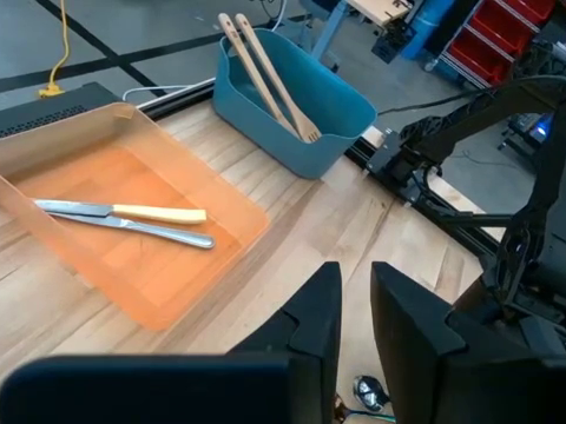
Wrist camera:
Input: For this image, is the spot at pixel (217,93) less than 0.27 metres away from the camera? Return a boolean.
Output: false
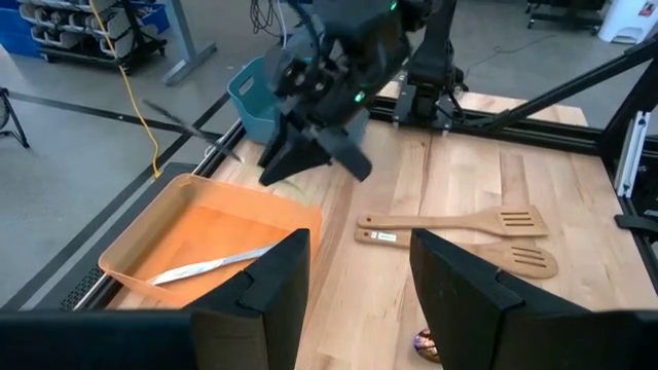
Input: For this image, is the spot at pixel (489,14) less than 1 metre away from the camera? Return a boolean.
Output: false
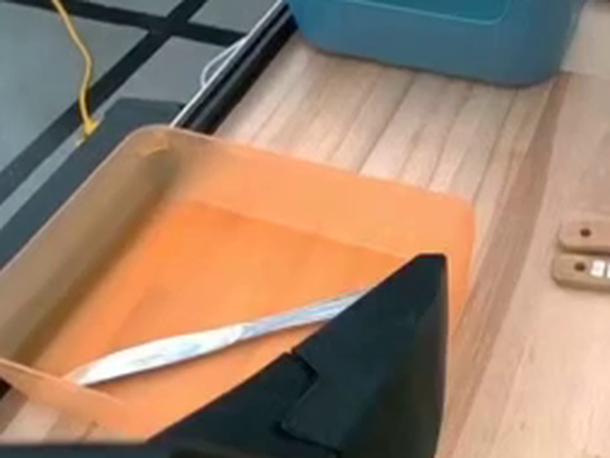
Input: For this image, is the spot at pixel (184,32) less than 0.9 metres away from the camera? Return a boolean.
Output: false
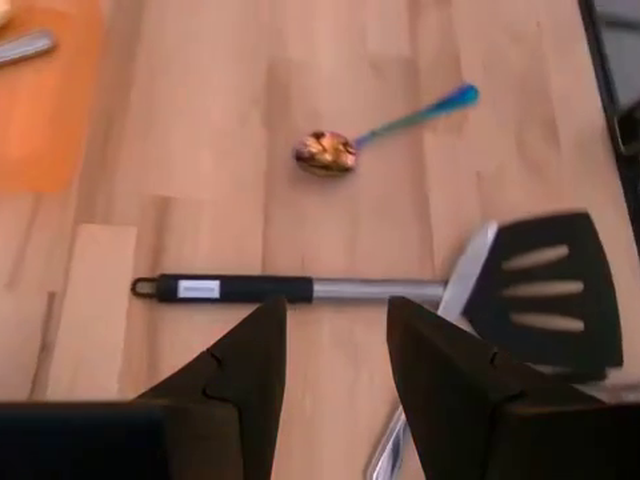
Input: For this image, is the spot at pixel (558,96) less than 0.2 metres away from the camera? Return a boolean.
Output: false
